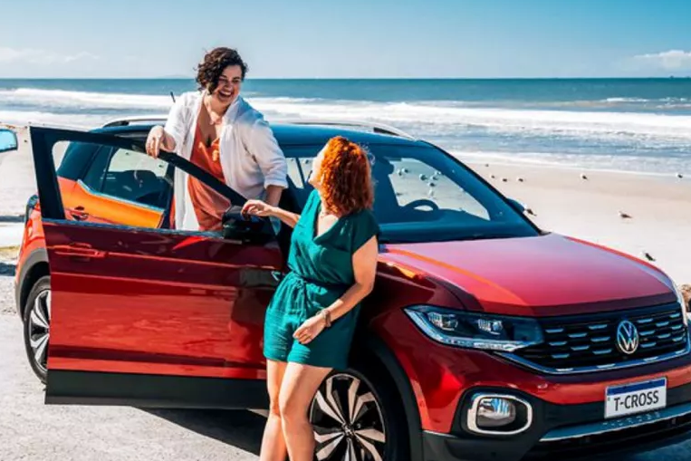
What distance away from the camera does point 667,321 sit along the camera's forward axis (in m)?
5.30

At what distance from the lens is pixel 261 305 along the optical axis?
5421 mm

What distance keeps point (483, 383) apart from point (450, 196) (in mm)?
1900

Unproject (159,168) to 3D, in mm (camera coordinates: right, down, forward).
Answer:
(-990, -328, 6124)

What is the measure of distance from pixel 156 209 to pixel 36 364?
5.71ft

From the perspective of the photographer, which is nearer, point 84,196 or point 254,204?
point 254,204

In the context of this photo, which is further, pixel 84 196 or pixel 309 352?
pixel 84 196

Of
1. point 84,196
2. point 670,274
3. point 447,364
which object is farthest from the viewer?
point 670,274

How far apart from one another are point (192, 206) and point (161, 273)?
0.42 metres

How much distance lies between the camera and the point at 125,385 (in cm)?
557

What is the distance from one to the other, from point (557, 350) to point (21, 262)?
3862 mm

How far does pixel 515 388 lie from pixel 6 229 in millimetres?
10709

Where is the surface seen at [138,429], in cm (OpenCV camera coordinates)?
(-118, 114, 658)

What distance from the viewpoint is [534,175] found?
2478 cm

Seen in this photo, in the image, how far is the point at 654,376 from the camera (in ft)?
16.7

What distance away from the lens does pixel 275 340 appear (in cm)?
497

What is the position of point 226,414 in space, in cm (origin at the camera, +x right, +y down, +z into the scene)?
(-72, 111, 696)

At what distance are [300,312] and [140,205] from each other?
1706mm

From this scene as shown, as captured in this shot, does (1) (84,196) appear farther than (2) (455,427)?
Yes

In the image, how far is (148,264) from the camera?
5.53m

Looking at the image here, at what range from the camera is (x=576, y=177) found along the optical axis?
24356mm

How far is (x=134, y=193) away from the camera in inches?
252

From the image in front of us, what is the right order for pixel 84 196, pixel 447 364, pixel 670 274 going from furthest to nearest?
1. pixel 670 274
2. pixel 84 196
3. pixel 447 364
